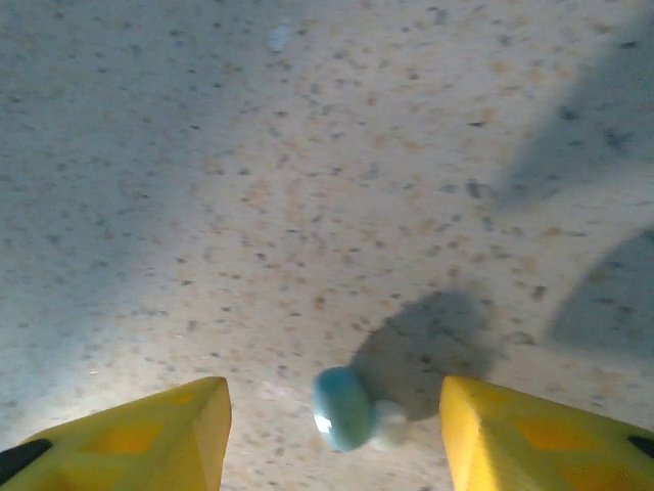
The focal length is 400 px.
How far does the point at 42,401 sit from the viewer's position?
6.36 inches

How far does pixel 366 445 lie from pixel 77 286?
0.399ft

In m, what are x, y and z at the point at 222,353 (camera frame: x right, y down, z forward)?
(-0.034, 0.033, 0.129)

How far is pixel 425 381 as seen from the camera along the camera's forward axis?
106 mm

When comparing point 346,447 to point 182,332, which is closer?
point 346,447

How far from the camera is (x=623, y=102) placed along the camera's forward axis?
0.289 ft

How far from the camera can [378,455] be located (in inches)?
4.36

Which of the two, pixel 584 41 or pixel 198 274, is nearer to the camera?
pixel 584 41

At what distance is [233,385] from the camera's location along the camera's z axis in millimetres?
128

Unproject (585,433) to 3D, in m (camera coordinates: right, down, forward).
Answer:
(0.042, 0.030, 0.065)

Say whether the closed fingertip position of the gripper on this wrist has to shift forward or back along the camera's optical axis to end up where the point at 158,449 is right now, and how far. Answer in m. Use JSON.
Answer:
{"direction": "back", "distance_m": 0.032}

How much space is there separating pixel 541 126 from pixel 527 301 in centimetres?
4.2

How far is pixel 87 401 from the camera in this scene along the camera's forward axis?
0.152 m

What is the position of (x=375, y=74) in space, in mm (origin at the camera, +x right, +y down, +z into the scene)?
(13, -48, 108)

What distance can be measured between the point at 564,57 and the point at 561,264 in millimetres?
48

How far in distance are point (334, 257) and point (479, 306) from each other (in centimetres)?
4.1

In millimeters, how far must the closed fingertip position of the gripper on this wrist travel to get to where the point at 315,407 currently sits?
17

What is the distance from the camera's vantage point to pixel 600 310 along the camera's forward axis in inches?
3.58

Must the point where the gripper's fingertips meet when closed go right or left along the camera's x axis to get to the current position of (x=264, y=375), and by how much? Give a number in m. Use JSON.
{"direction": "left", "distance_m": 0.021}

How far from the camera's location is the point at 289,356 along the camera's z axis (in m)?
0.120

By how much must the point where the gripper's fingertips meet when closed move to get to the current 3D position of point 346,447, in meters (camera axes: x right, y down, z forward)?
(0.003, 0.017, 0.011)

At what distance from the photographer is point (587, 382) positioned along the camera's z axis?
3.63 inches

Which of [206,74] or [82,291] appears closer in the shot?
[206,74]

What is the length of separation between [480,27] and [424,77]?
17 millimetres

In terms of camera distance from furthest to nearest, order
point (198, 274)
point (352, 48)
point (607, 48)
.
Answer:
point (198, 274) > point (352, 48) > point (607, 48)

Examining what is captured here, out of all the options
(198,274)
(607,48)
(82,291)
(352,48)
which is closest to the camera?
(607,48)
